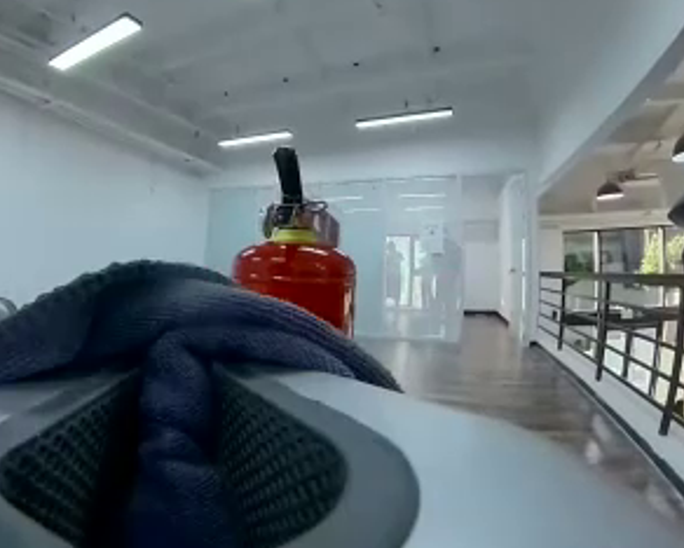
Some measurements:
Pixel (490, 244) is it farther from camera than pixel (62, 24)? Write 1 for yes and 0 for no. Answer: 1
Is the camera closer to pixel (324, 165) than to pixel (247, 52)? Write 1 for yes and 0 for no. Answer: 0
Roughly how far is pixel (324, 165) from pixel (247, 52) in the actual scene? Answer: 242 cm
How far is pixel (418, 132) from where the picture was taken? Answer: 561 cm
